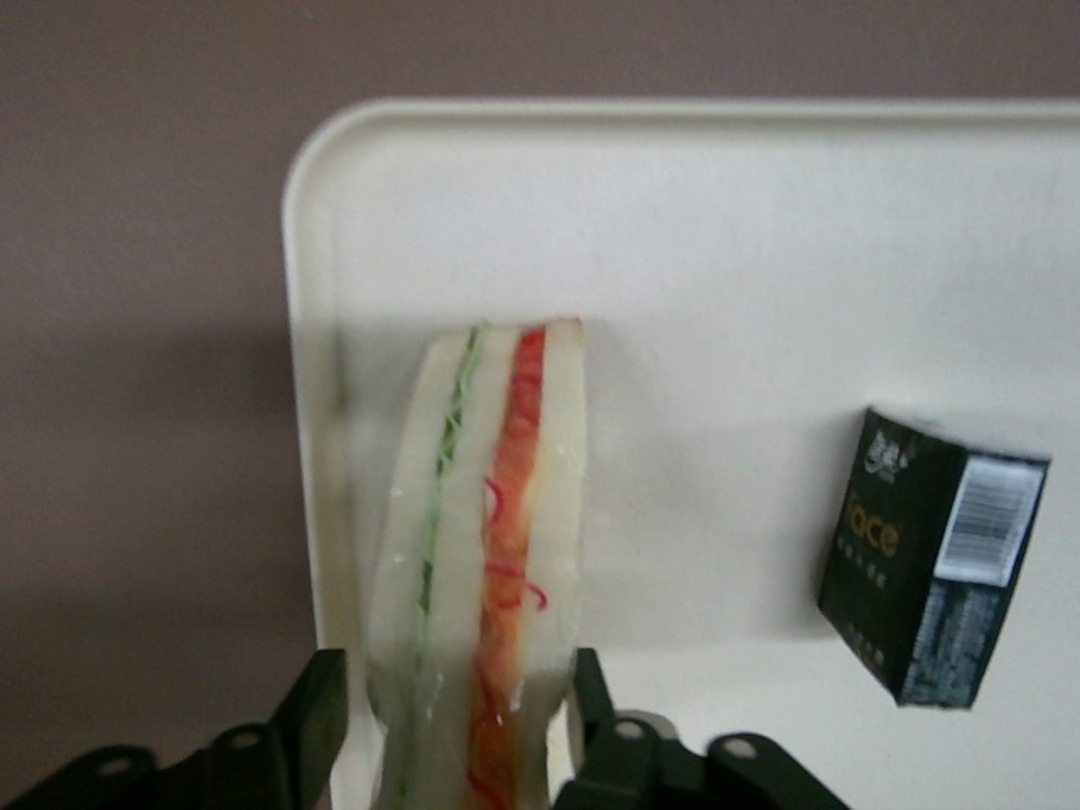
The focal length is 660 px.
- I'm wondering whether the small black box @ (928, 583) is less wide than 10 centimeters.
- yep
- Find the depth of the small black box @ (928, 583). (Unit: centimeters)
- 17.7 centimeters
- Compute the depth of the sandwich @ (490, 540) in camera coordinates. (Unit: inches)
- 5.7 inches
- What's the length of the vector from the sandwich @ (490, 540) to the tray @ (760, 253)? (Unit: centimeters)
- 12.9 centimeters
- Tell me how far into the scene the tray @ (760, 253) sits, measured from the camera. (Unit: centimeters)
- 20.8 centimeters
